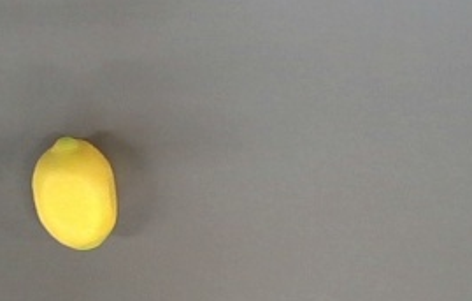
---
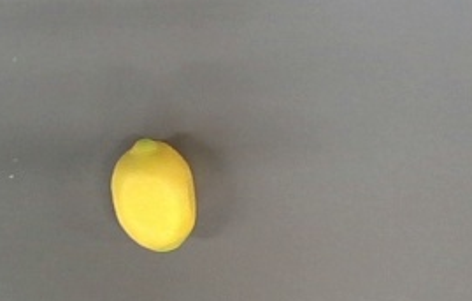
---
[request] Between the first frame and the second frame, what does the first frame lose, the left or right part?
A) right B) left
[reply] B)
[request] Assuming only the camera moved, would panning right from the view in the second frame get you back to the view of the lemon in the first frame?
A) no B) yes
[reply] B)
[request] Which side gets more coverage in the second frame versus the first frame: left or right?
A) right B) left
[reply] B)
